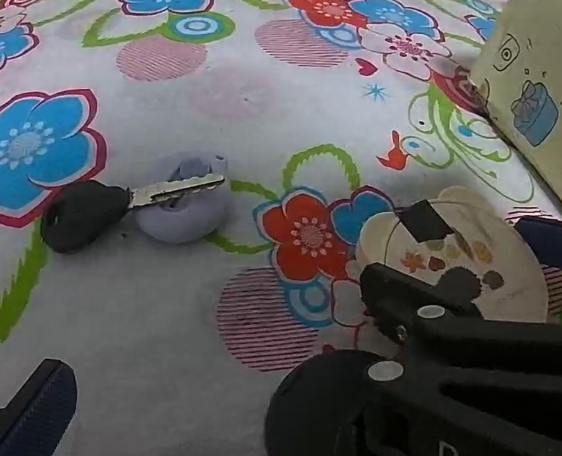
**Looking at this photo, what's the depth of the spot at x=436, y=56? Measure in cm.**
27.0 cm.

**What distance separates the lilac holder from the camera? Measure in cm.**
15.5 cm.

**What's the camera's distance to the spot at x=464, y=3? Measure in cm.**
35.2 cm.

